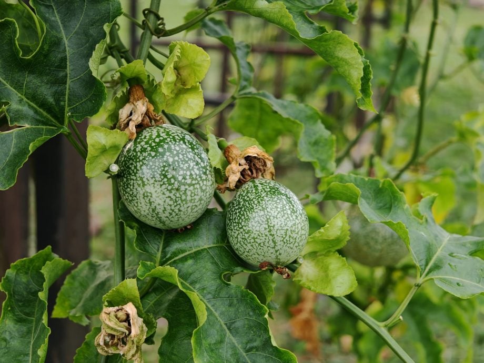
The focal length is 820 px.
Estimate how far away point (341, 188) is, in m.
0.490
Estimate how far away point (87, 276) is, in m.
0.518
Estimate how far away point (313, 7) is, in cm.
47.0
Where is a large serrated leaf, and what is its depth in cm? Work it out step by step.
Position in the image: (283, 123)
Edges: (237, 102), (334, 153)
Span in the image = √((334 - 237)² + (153 - 102)²) = 110 px
True span ≈ 7.5 cm
Distance = focal length × true span / span in the image = 820 × 7.5 / 110 = 55.9 cm
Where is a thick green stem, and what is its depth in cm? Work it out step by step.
Position in the image: (118, 235)
Edges: (115, 176), (119, 282)
Span in the image = √((119 - 115)² + (282 - 176)²) = 106 px
True span ≈ 5.9 cm
Distance = focal length × true span / span in the image = 820 × 5.9 / 106 = 45.6 cm
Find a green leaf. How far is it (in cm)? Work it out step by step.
Position in the image: (213, 291)
Edges: (132, 219), (257, 359)
Span in the image = √((257 - 132)² + (359 - 219)²) = 188 px
True span ≈ 9.9 cm
Distance = focal length × true span / span in the image = 820 × 9.9 / 188 = 43.2 cm
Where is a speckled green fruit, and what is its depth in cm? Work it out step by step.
Position in the image: (165, 177)
Edges: (149, 128), (181, 227)
Span in the image = √((181 - 149)² + (227 - 128)²) = 104 px
True span ≈ 5.4 cm
Distance = focal length × true span / span in the image = 820 × 5.4 / 104 = 42.6 cm
